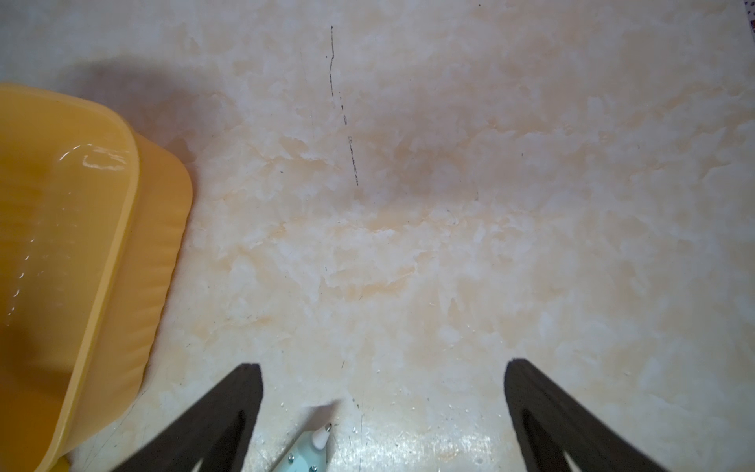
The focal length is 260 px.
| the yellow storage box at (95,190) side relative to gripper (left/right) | left |
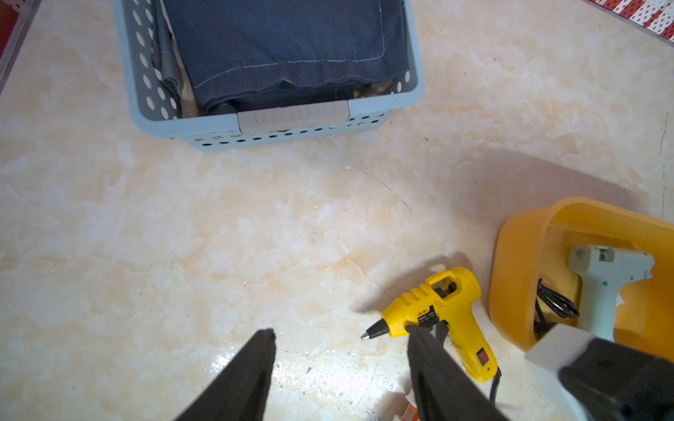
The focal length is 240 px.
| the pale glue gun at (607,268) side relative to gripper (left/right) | right |
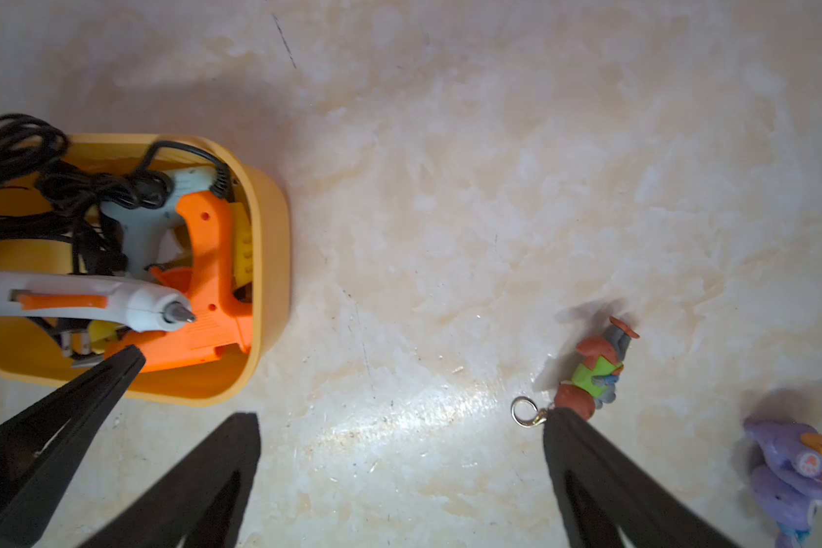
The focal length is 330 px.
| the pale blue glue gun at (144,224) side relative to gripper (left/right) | left |
